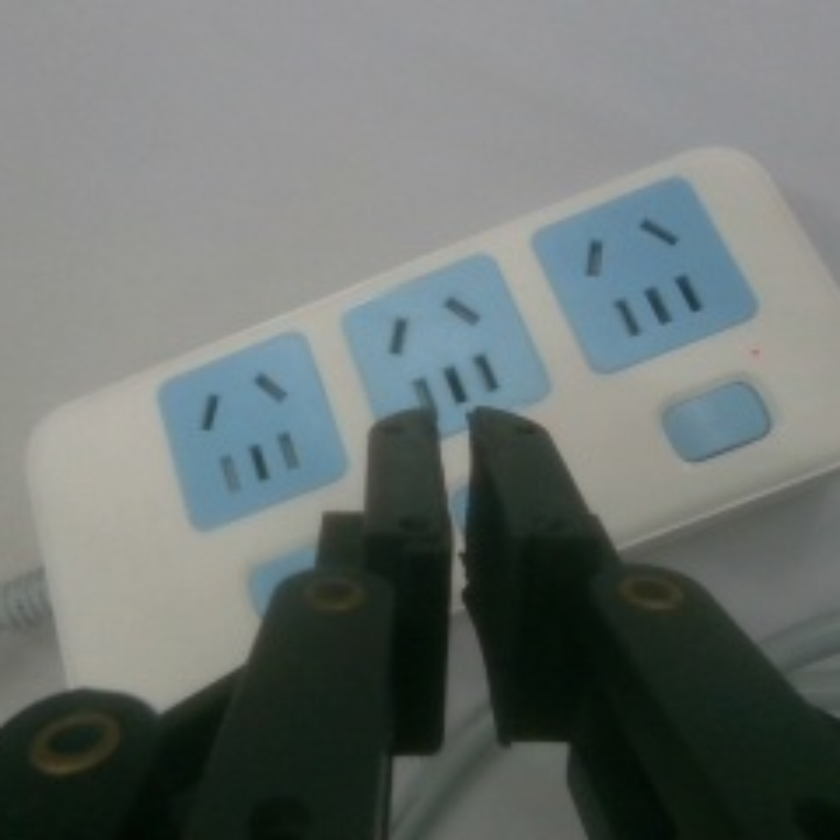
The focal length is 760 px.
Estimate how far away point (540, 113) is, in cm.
19.5
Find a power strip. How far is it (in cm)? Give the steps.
Location: (638, 316)
Edges: (50, 590), (832, 283)
Size in pixels = √((832 - 50)² + (590 - 283)²) = 840 px
True size ≈ 16.3 cm
Distance from the camera = focal length × true size / size in pixels = 760 × 16.3 / 840 = 14.7 cm
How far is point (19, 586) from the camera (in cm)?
16.5
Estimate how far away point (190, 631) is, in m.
0.146
